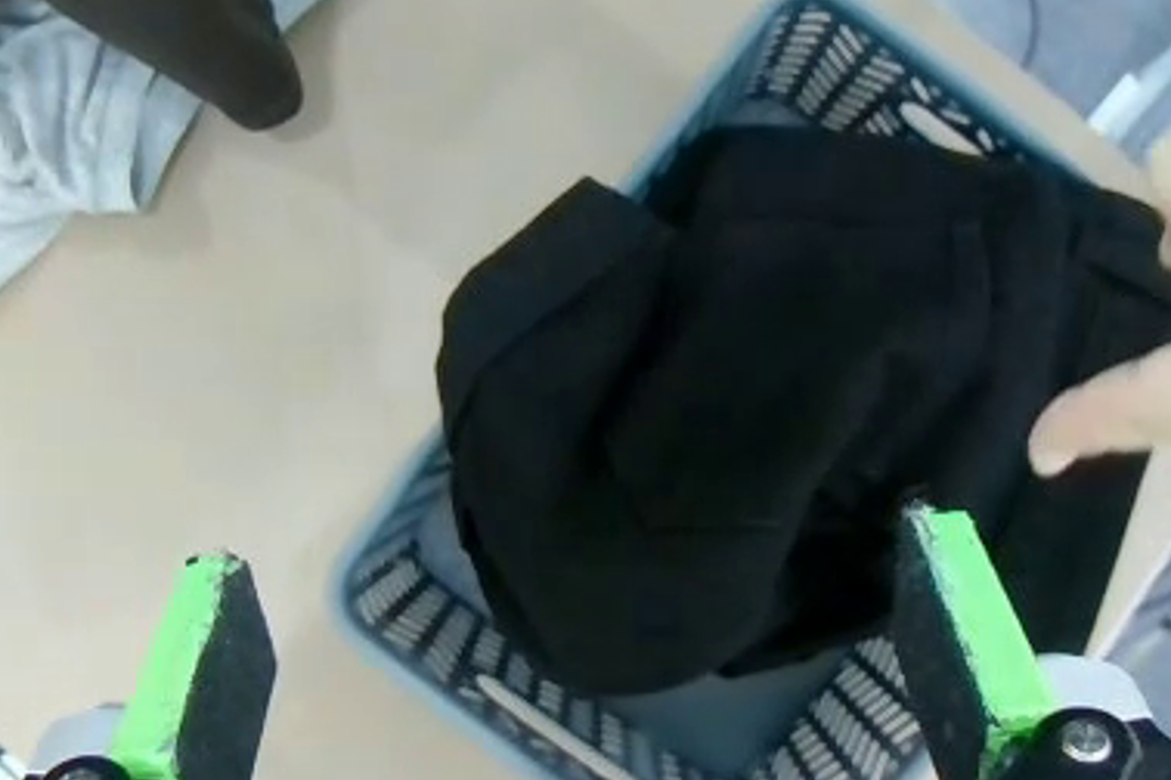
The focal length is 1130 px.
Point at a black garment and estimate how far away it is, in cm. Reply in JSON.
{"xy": [704, 385], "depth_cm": 35.6}
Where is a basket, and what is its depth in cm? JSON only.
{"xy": [751, 775], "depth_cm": 49.9}
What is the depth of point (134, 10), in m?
0.364
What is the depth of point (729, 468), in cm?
33.9
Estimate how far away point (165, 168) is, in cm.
51.5
